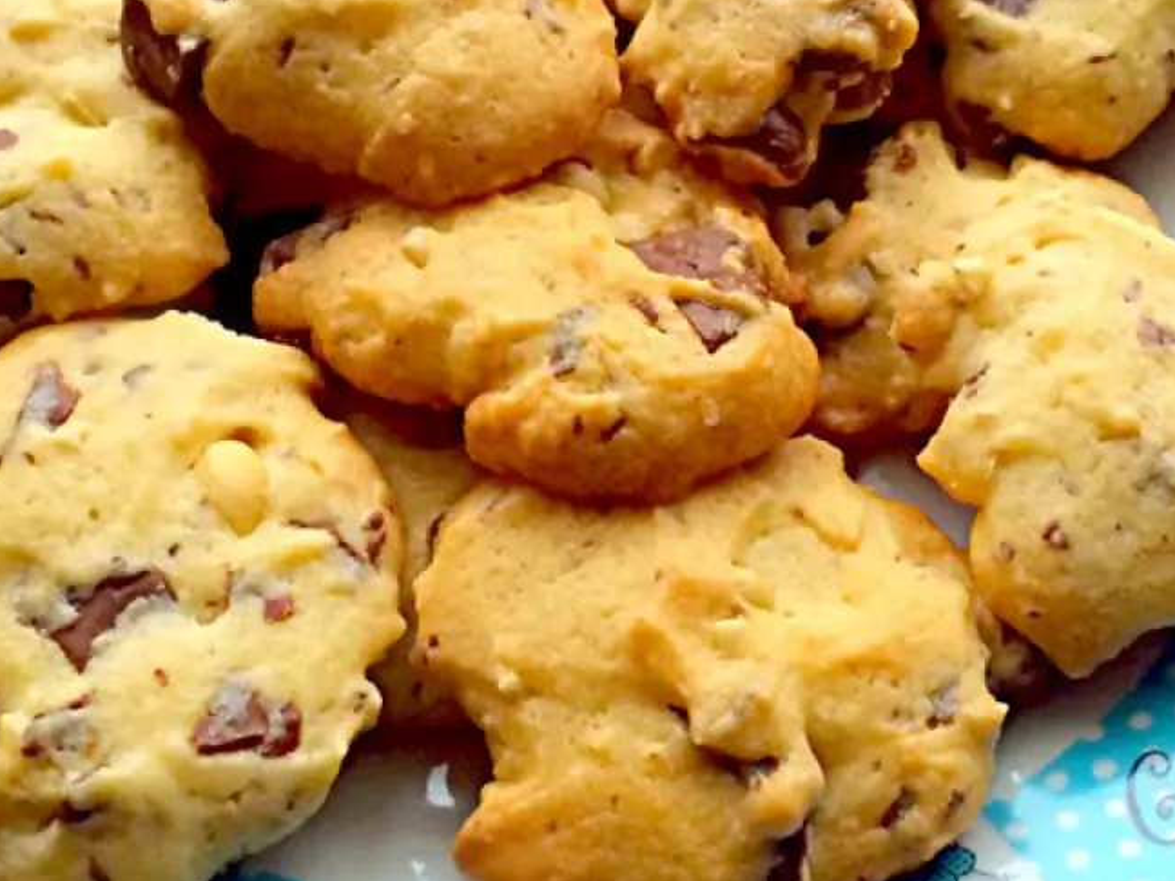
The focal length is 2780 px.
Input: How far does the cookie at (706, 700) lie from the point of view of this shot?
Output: 31.7 centimetres
